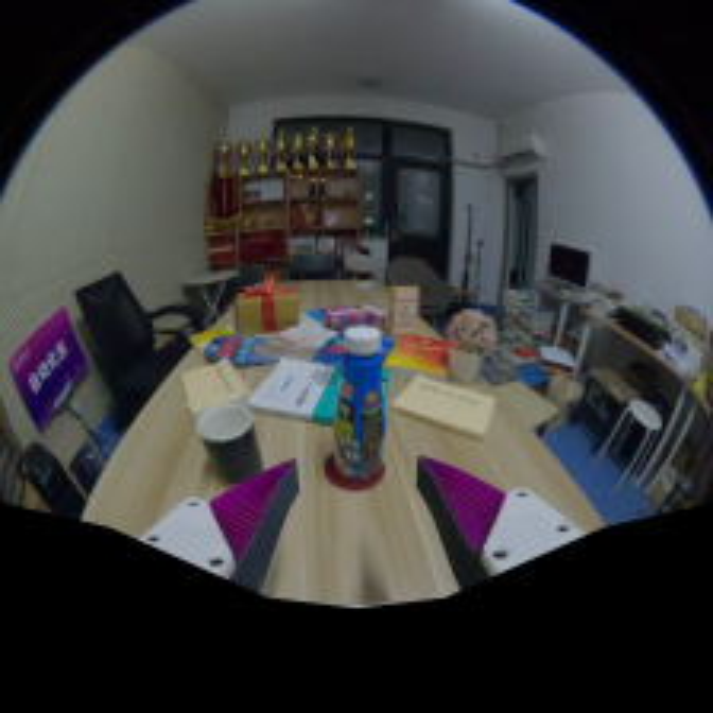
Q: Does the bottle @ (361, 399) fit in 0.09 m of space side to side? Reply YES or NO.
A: YES
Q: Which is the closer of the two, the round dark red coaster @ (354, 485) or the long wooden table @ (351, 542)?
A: The long wooden table, it seems.
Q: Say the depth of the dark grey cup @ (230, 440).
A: The dark grey cup @ (230, 440) sits about 31.3 cm away.
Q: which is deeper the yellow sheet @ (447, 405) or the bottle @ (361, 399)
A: The yellow sheet, by depth.
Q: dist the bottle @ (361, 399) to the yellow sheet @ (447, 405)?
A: The distance is about 26.9 cm.
